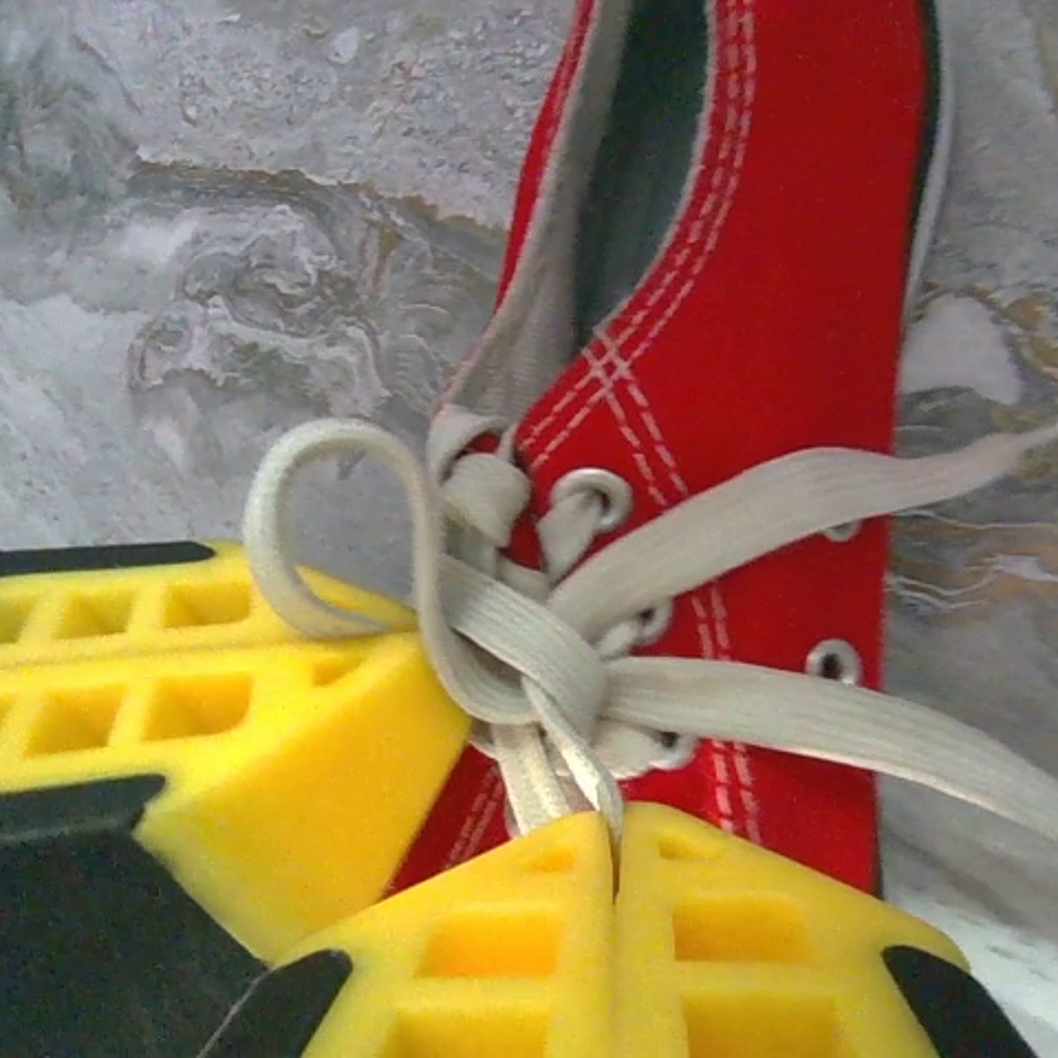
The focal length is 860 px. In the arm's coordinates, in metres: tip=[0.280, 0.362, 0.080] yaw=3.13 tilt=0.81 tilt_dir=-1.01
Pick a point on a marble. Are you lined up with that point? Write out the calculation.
Marble: at (197, 225)
Where the gripper would land, going straight down: (791, 804)
Error right in the picture ≈ -0.159 m
Error up in the picture ≈ 0.154 m
Picture right, in the arm's axes = (cos(yaw), sin(yaw)) = (cos(3.13), sin(3.13)) = (-1.000, 0.012)
Picture up, in the arm's axes = (-sin(yaw), cos(yaw)) = (-0.012, -1.000)
Move = error right * picture right + error up * picture up = -0.159 * (-1.000, 0.012) + 0.154 * (-0.012, -1.000) = (0.157, -0.156) m
Goal = tip + move = (0.280, 0.362) + (0.157, -0.156) = (0.437, 0.206) m
Distance to move = sqrt(0.157^2 + (-0.156)^2) = 0.221 m
Lined up (within 0.02 m)? 0.221 >= 0.02, so no
